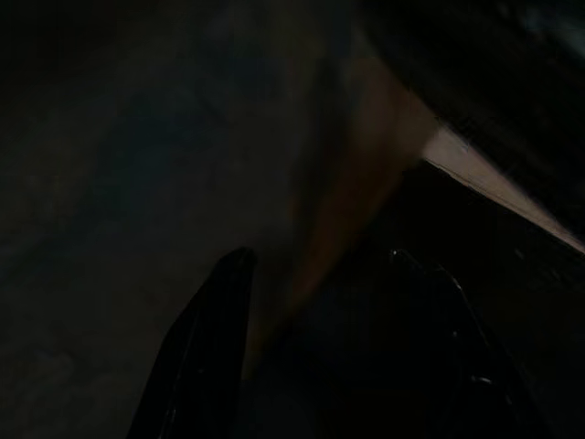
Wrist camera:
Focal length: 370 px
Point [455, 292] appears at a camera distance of 8.7 cm.
